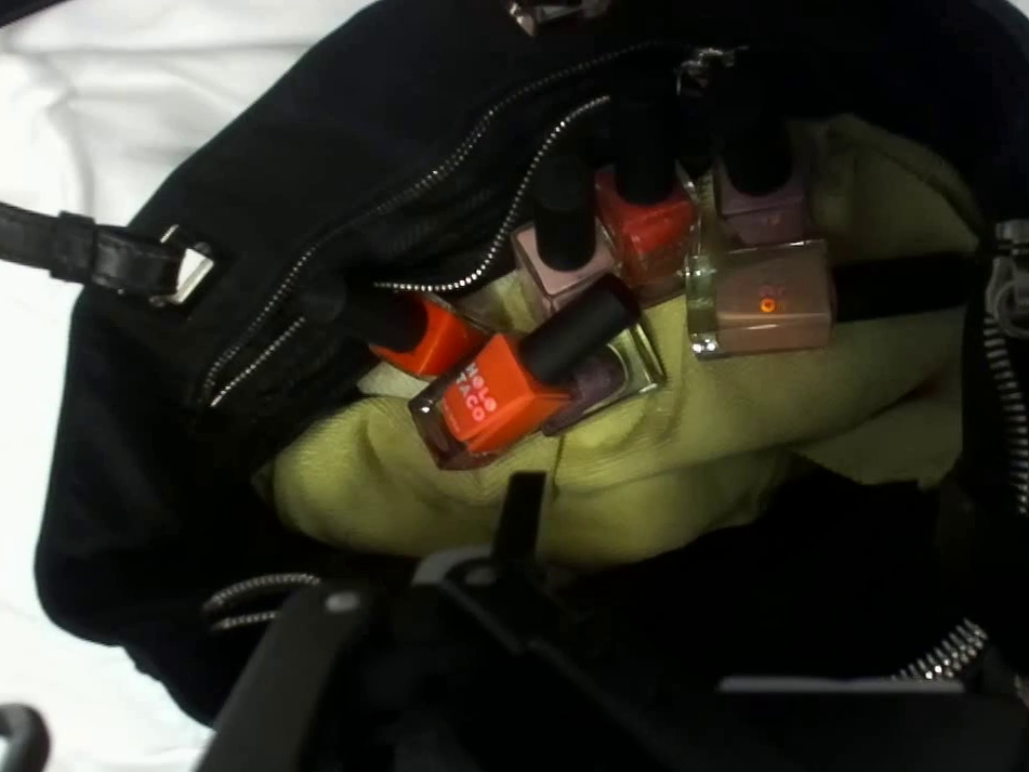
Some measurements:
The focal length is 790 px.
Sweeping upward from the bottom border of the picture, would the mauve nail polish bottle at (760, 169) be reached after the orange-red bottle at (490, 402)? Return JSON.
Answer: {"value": "yes"}
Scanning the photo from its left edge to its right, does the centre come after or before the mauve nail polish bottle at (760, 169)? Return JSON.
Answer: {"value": "before"}
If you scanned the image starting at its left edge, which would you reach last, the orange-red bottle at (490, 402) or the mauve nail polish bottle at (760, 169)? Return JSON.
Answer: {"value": "the mauve nail polish bottle"}
